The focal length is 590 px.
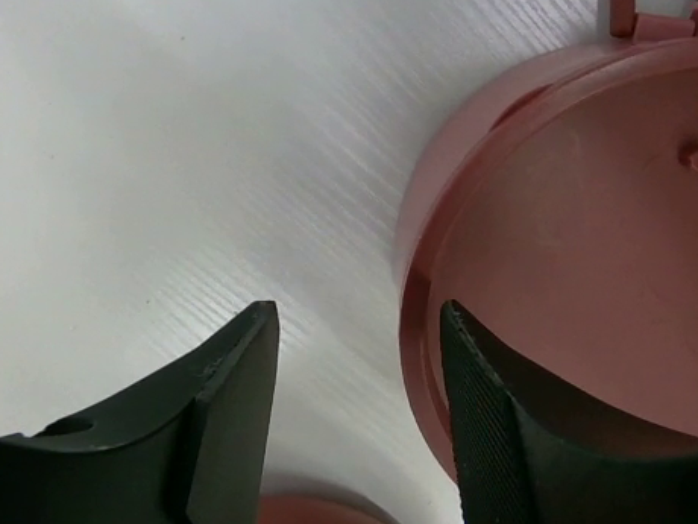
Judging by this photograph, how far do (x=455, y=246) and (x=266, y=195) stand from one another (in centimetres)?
8.7

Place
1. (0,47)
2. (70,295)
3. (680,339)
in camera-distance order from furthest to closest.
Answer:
(70,295)
(0,47)
(680,339)

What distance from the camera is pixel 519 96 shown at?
6.75 inches

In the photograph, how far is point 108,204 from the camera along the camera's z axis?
219 mm

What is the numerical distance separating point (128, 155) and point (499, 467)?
0.176 metres

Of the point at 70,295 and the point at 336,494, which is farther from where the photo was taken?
the point at 336,494

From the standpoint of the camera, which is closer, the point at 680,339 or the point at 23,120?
the point at 680,339

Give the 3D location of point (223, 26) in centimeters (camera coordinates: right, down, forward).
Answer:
(-4.2, -7.9, 19.5)

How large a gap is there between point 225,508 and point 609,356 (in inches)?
4.48

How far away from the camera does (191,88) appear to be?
203 millimetres

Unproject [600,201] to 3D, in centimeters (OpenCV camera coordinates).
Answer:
(6.3, -1.5, 14.8)

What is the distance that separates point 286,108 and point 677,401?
5.96 inches

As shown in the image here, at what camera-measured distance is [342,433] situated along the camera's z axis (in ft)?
0.816

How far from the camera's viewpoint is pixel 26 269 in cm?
23.1

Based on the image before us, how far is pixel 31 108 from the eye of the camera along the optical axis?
20.8 centimetres

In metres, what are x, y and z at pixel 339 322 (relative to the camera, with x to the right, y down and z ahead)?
(-0.004, 0.023, 0.231)

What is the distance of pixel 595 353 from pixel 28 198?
0.664 feet

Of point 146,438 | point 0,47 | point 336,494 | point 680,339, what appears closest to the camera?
point 146,438

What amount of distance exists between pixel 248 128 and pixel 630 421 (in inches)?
6.38

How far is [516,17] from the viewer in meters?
0.189

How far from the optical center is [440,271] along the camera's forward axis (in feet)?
0.507

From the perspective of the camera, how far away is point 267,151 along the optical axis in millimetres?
209

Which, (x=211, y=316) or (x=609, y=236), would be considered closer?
(x=609, y=236)
